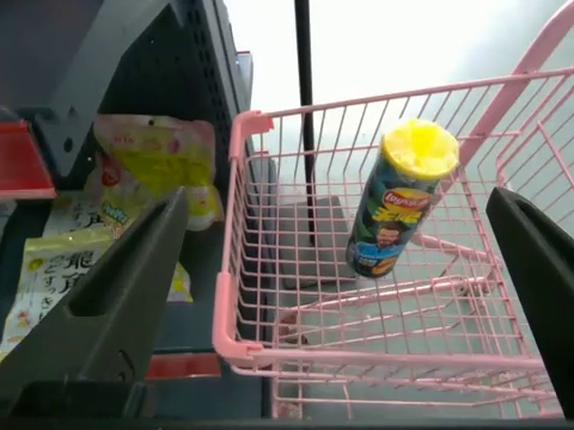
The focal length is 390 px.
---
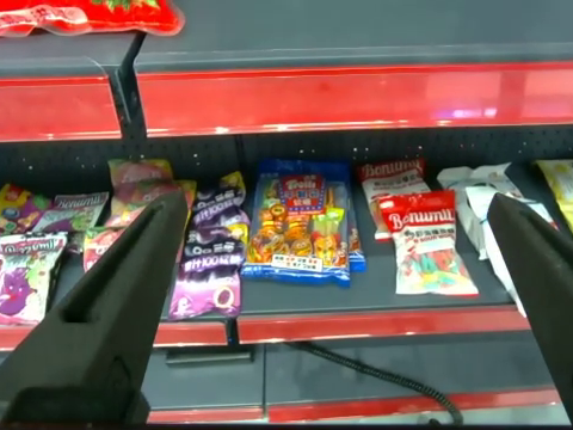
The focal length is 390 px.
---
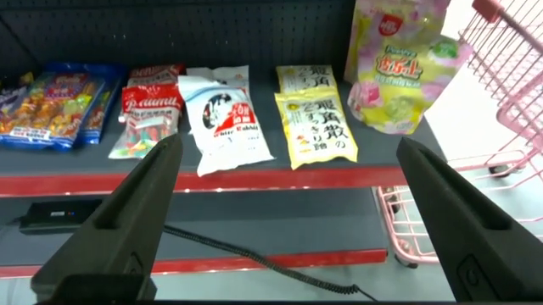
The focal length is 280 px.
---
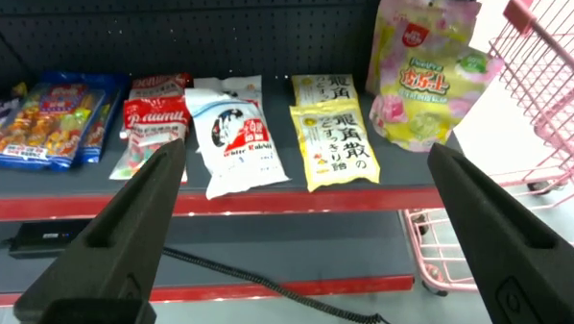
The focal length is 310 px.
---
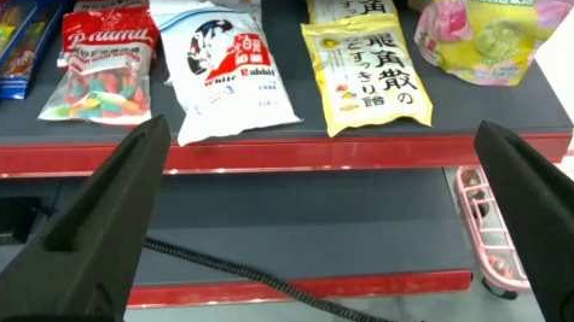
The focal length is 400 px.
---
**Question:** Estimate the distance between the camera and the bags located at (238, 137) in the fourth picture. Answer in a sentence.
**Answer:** Measured from the camera, the bags located at (238, 137) in the fourth picture is 0.507 m away.

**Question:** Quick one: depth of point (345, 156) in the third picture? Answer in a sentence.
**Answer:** From the lens, point (345, 156) in the third picture is about 0.478 m away.

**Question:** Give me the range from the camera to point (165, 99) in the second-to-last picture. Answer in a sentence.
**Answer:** From the lens, point (165, 99) in the second-to-last picture is about 0.574 m away.

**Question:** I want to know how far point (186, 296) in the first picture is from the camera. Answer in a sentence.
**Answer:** Along the camera's viewing axis, point (186, 296) in the first picture is 0.526 m out.

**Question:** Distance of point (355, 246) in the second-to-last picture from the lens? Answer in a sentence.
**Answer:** Point (355, 246) in the second-to-last picture lies at roughly 0.812 m from the camera.

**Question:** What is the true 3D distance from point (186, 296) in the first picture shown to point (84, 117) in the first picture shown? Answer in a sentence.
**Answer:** The Euclidean distance from point (186, 296) in the first picture shown to point (84, 117) in the first picture shown measures 0.355 m.

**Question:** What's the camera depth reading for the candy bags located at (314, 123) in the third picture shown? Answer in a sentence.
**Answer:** The candy bags located at (314, 123) in the third picture shown lies at roughly 0.512 m from the camera.

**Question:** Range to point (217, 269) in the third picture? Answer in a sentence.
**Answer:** The camera sees point (217, 269) in the third picture at a depth of 0.749 m.

